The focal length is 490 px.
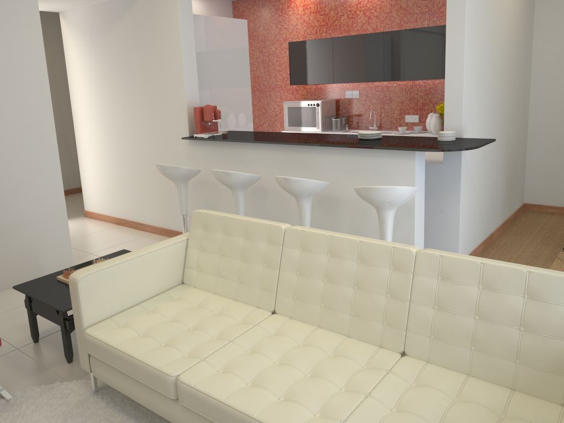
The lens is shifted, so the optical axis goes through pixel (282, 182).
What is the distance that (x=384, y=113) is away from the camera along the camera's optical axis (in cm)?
718

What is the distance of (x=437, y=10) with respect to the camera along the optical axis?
6436 millimetres

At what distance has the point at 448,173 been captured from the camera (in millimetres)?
4217

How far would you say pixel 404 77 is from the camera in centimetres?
652

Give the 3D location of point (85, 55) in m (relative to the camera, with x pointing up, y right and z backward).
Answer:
(1.60, -2.48, -6.17)

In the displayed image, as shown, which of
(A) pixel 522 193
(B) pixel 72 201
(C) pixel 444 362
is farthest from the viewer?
(B) pixel 72 201

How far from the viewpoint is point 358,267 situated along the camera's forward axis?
2486 millimetres

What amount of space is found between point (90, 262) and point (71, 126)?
526 centimetres

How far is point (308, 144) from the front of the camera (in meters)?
4.17

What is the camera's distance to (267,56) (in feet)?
27.3

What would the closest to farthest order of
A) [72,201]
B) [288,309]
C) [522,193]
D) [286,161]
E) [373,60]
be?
[288,309] < [286,161] < [522,193] < [373,60] < [72,201]

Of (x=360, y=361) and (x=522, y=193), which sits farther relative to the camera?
(x=522, y=193)

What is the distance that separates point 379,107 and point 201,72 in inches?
114

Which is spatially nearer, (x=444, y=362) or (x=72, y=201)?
(x=444, y=362)

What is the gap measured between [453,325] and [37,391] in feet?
7.84

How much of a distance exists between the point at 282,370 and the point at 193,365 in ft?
1.41

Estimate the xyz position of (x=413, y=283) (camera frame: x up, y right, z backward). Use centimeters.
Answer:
(-47, 62, -229)

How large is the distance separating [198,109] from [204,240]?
7.22 ft

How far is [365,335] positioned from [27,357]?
233 cm

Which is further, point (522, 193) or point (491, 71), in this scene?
point (522, 193)

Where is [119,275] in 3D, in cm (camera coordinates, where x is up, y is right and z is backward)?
(-54, -95, -286)

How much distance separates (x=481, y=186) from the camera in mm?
4647

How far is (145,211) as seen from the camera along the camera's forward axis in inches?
236
